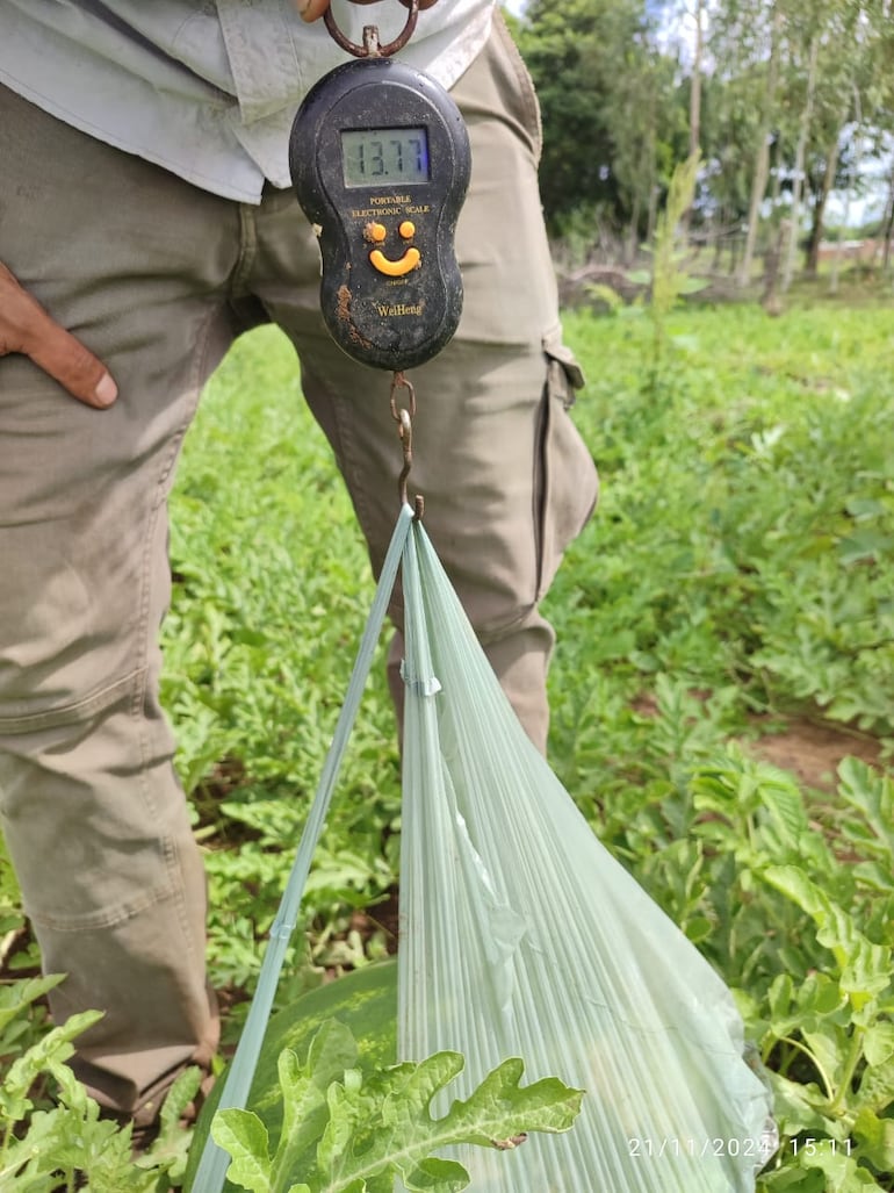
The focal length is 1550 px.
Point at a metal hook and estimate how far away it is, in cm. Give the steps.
Position in the image: (405, 438)
Edges: (399, 371), (416, 520)
Size in pixels = √((416 − 399)² + (520 − 371)²) = 150 px
Actual size ≈ 5.5 cm
Distance from the camera = focal length × actual size ÷ size in pixels = 1550 × 5.5 ÷ 150 = 56.8 cm
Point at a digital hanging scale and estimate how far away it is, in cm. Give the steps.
Position in the image: (386, 207)
Edges: (367, 28), (399, 367)
Size in pixels = √((399 − 367)² + (367 − 28)²) = 341 px
Actual size ≈ 13.1 cm
Distance from the camera = focal length × actual size ÷ size in pixels = 1550 × 13.1 ÷ 341 = 59.5 cm
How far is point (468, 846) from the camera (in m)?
0.616
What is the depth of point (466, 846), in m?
0.616
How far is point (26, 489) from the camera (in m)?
0.665
